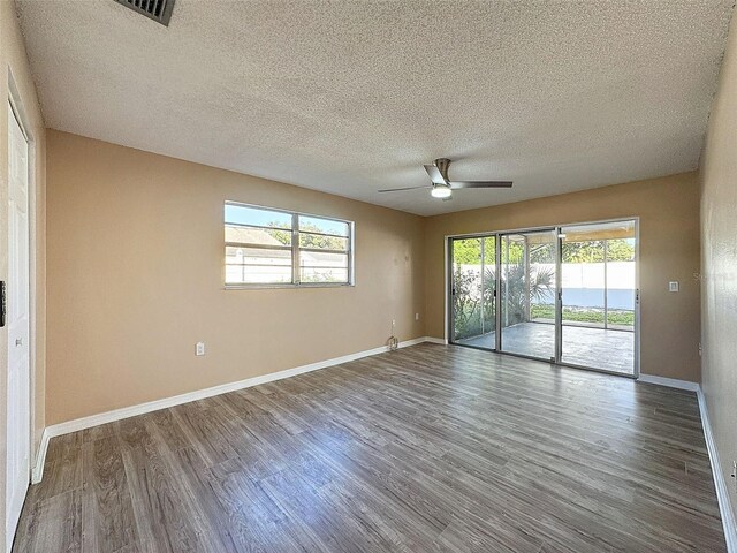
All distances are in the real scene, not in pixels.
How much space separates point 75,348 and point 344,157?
290 cm

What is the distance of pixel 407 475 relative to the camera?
2.07 metres

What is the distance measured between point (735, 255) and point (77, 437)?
4331mm

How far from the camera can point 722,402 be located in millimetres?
1851

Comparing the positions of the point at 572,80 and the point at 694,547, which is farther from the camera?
the point at 572,80

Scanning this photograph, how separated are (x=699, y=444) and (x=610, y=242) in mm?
2679

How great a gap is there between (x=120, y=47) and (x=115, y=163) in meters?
1.56

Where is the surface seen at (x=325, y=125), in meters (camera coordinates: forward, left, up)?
(2.54, 0.34, 1.20)

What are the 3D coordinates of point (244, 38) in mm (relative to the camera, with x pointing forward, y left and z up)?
(1625, 627, 1204)

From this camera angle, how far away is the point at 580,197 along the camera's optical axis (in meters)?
4.38

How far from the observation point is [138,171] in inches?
119

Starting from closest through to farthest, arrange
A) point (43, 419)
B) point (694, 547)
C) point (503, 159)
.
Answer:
1. point (694, 547)
2. point (43, 419)
3. point (503, 159)

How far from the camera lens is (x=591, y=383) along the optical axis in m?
3.80

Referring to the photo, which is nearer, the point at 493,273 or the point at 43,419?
the point at 43,419

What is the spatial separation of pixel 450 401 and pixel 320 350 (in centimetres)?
196

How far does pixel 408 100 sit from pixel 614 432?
3.03 m

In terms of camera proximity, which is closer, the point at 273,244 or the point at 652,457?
the point at 652,457

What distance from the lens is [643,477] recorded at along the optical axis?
6.63 feet

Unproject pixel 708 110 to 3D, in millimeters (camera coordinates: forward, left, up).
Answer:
(2240, -2376, 1162)

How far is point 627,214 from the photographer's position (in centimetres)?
402

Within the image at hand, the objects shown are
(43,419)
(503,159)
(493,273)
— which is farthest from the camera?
(493,273)

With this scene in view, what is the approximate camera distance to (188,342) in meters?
3.31

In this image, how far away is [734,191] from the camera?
1459 millimetres
